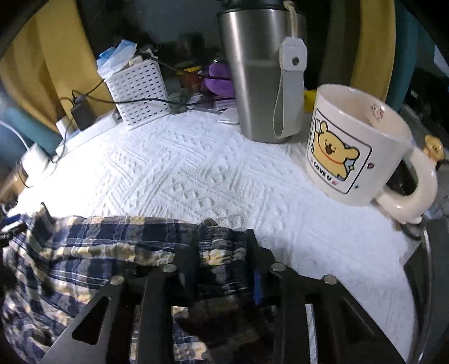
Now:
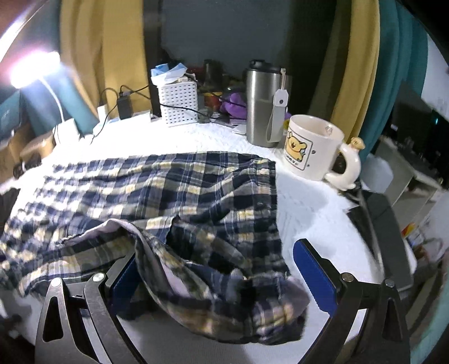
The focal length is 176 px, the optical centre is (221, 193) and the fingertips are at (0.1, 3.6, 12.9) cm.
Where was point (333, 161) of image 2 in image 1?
[392, 172]
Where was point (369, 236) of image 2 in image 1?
[424, 298]
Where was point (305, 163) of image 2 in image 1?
[352, 183]
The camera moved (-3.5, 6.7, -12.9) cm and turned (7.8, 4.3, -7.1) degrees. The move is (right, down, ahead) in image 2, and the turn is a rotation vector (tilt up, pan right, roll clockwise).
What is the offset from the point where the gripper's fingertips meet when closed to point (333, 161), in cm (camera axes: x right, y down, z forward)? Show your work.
Match in image 1: (392, 172)
Lens distortion: too large to triangulate
Depth by eye ≈ 23.8 cm
Right of the camera ≈ 18.1 cm
Down from the camera ≈ -5.2 cm
From the fingertips = (right, down, depth) − fingertips = (18.1, -5.2, 23.8) − (0.1, 3.6, 12.9) = (18.0, -8.8, 10.9) cm
Is that point where the fingertips would close? no
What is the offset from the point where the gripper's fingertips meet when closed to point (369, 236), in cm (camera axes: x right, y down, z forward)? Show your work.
Match in image 1: (424, 298)
Lens distortion: too large to triangulate
Depth by eye ≈ 16.7 cm
Right of the camera ≈ 19.9 cm
Down from the camera ≈ 5.8 cm
From the fingertips = (right, down, depth) − fingertips = (19.9, 5.8, 16.7) − (0.1, 3.6, 12.9) = (19.8, 2.2, 3.8) cm
Is that point where the fingertips would close? no
